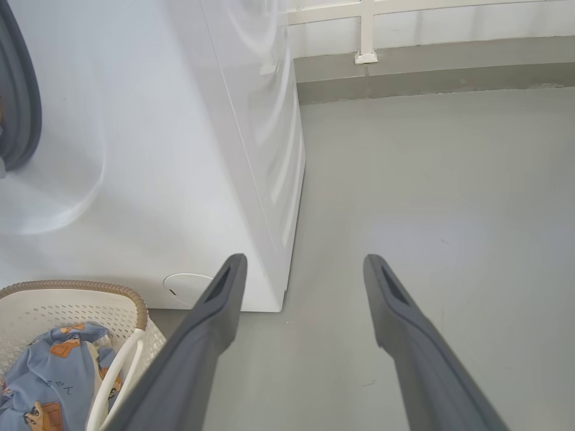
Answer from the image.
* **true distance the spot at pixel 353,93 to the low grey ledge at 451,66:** 306 millimetres
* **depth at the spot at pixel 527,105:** 797 millimetres
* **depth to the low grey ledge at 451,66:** 888 millimetres
